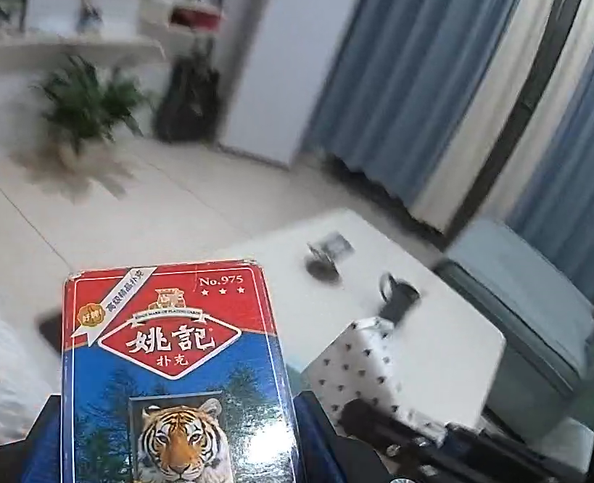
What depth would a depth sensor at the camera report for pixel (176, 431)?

0.10 m

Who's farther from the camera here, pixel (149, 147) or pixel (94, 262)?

pixel (149, 147)

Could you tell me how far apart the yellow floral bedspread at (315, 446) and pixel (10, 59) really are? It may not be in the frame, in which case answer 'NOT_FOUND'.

NOT_FOUND

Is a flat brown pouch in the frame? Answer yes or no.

no

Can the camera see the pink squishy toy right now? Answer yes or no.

no

